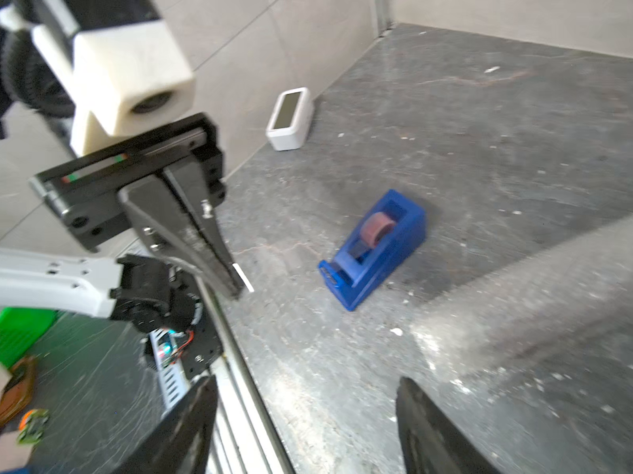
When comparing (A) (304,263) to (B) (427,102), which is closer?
(A) (304,263)

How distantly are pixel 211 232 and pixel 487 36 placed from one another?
664 mm

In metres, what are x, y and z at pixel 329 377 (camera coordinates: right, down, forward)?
(0.016, 0.171, 0.347)

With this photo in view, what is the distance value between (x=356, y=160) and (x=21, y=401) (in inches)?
30.68

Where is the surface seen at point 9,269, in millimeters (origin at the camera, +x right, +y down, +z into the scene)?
(-342, 34, 286)

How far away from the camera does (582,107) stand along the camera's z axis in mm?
398

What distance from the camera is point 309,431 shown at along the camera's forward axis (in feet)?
1.070

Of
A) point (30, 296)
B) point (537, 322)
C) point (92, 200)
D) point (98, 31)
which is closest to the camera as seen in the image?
point (98, 31)

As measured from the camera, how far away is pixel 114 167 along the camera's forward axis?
0.478 feet

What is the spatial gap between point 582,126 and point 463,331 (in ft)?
1.149

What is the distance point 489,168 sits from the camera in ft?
1.325

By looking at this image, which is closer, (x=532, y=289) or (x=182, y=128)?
(x=182, y=128)

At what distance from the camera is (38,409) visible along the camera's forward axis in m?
0.481

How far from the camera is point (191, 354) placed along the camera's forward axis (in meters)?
0.424

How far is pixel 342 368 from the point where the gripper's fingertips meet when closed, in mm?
276

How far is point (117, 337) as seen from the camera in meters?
0.505

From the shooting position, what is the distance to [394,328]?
347mm

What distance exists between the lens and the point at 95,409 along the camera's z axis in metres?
0.446

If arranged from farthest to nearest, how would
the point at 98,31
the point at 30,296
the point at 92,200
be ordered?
the point at 30,296 > the point at 92,200 > the point at 98,31

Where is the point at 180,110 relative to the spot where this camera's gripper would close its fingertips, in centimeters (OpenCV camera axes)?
(-5.5, -10.0, 1.4)

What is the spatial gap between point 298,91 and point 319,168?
20.5 centimetres

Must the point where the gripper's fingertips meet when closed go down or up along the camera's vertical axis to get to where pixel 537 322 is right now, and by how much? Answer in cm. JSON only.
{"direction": "down", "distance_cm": 2.2}

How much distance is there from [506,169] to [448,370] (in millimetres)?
290

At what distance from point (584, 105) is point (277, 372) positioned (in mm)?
571

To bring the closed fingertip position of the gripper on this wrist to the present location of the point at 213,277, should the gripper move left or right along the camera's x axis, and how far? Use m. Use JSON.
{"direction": "left", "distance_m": 0.059}

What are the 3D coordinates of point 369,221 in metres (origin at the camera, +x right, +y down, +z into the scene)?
(0.068, -0.019, 0.348)

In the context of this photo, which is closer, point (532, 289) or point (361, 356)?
point (532, 289)
